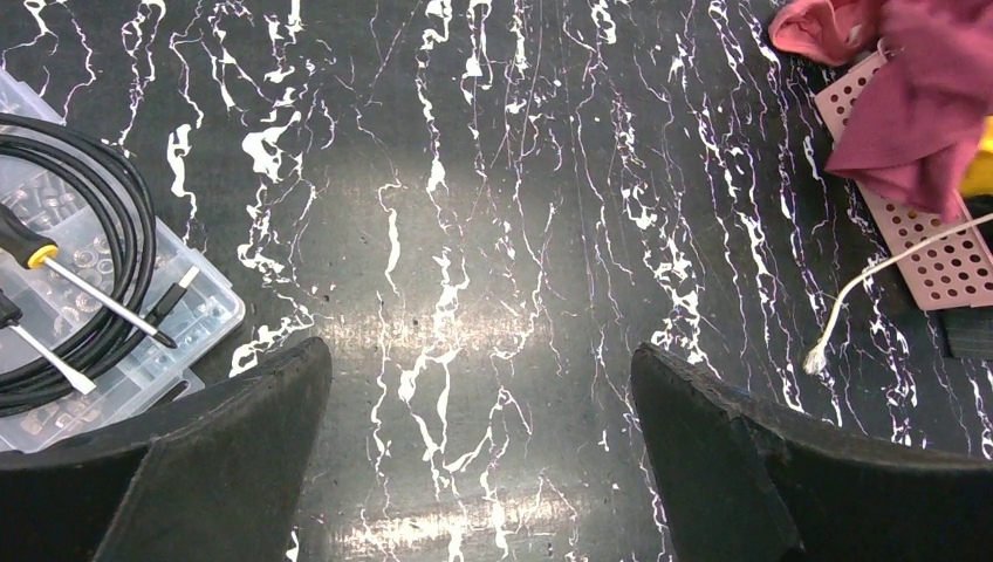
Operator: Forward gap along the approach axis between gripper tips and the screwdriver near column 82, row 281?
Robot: Roughly 0.078 meters
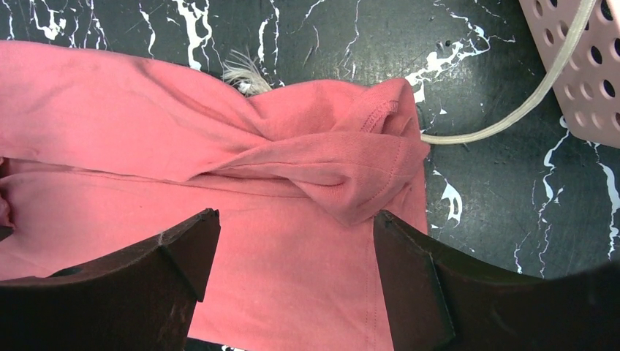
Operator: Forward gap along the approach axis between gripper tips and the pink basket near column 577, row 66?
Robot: Roughly 0.048 meters
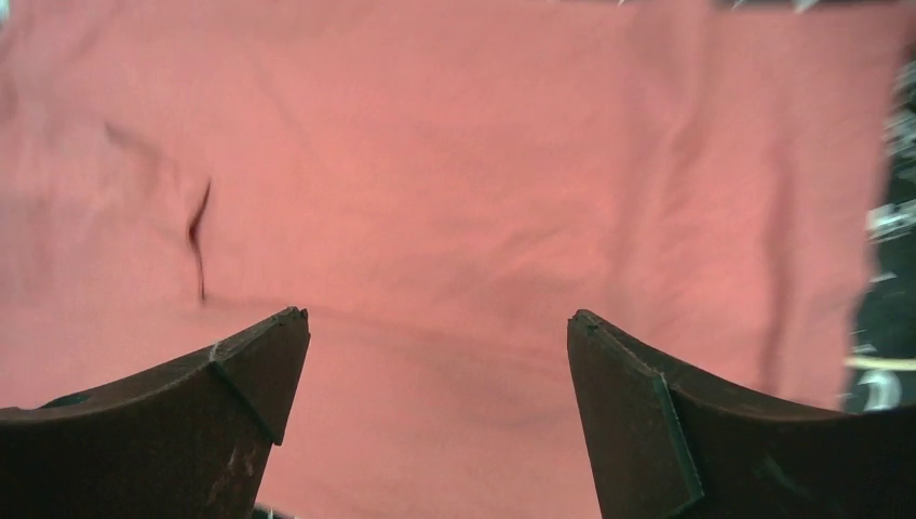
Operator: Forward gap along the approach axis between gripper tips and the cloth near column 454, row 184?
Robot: Roughly 0.140 meters
